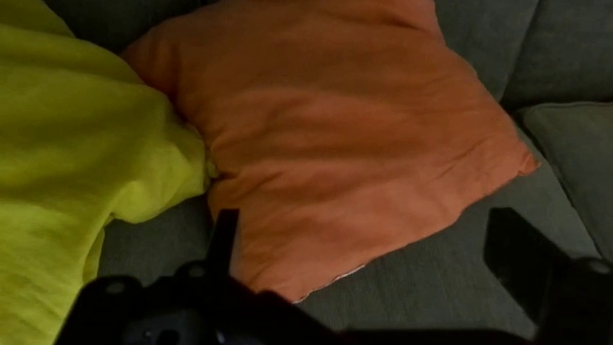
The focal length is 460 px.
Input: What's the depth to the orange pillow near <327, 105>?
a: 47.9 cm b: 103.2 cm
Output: a
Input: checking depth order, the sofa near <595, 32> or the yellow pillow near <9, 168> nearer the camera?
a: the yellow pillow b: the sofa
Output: a
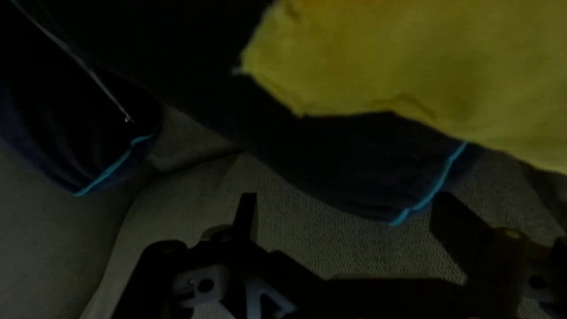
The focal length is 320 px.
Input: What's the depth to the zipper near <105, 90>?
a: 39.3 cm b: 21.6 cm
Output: a
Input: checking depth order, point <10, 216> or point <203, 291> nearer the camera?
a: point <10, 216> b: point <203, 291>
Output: b
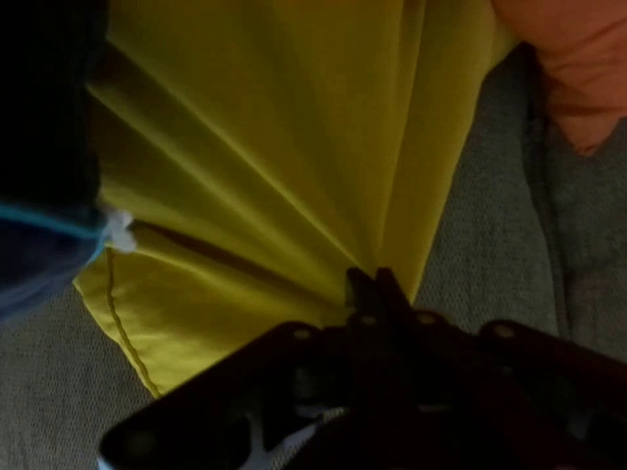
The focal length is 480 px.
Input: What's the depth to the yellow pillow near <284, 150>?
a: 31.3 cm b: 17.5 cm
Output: b
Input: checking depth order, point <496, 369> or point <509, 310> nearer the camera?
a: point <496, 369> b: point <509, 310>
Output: a
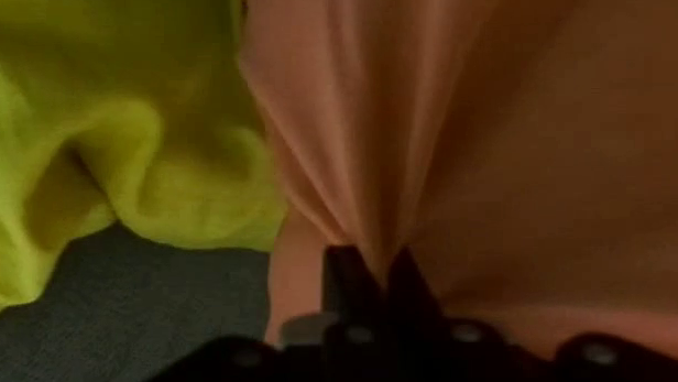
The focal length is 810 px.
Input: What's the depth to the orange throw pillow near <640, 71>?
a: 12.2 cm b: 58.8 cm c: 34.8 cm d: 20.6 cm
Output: d
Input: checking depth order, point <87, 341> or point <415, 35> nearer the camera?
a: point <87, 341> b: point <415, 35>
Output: b
